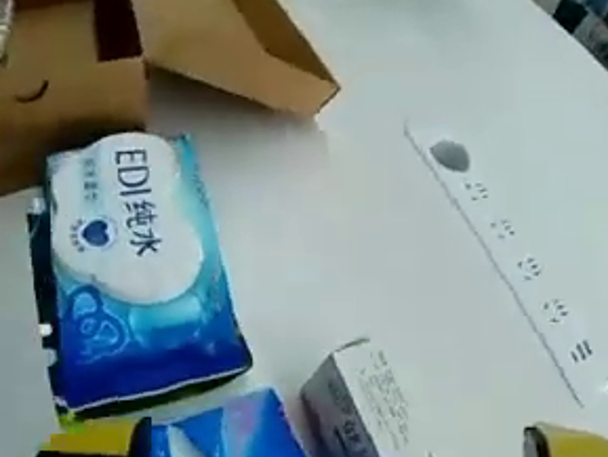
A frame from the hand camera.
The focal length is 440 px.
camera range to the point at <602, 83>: 26 in
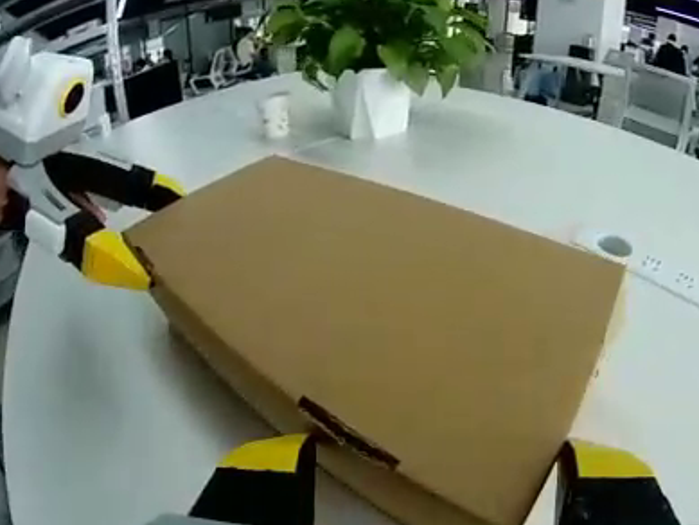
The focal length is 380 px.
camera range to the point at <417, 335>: 5 in
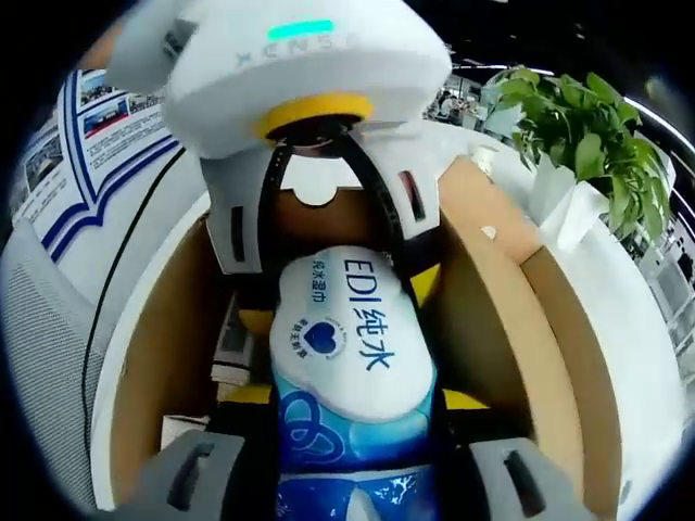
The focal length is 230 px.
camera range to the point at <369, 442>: 3 in
